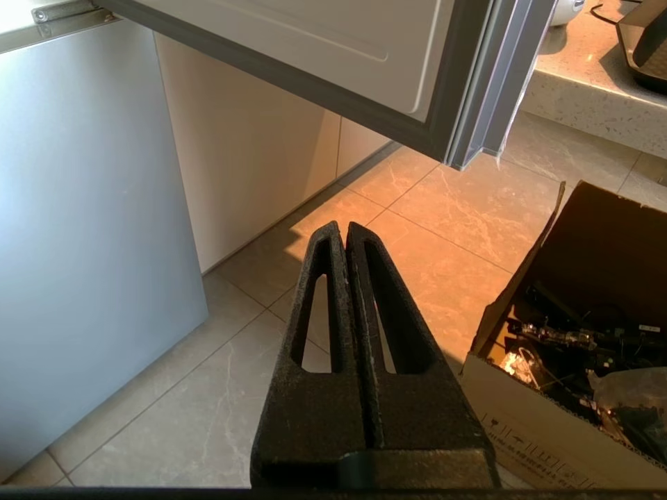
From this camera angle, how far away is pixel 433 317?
1.252 meters

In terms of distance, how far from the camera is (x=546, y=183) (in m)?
1.735

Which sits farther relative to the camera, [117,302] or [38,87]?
[117,302]

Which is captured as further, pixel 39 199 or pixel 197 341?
pixel 197 341

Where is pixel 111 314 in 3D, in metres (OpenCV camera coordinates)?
(-0.454, 0.132, 0.883)

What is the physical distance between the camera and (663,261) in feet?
3.273

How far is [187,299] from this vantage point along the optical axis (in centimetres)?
106.3

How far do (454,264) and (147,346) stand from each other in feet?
2.987

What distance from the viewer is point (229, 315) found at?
47.46 inches

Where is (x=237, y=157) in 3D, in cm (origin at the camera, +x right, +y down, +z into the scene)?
(-23.7, -22.4, 107.6)

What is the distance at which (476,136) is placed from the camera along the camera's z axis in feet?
1.215

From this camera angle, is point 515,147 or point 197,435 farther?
point 515,147

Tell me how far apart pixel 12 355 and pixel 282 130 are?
780 millimetres

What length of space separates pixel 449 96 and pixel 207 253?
92.7 centimetres

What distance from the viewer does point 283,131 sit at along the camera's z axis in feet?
3.850

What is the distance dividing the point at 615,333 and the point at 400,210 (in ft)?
2.398

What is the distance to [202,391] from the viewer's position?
1.053 metres
